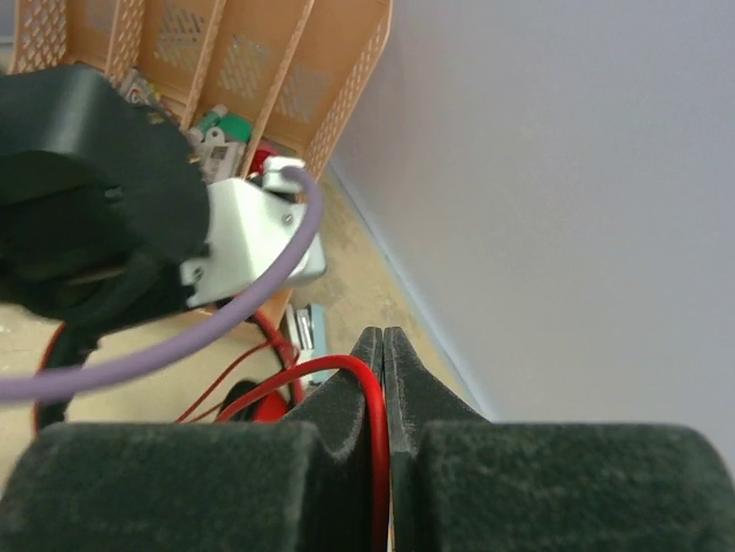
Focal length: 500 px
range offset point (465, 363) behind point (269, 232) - 0.452 metres
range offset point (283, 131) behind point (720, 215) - 0.313 metres
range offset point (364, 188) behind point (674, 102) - 0.336 metres
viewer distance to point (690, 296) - 0.457 metres
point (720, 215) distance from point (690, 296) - 0.082 metres
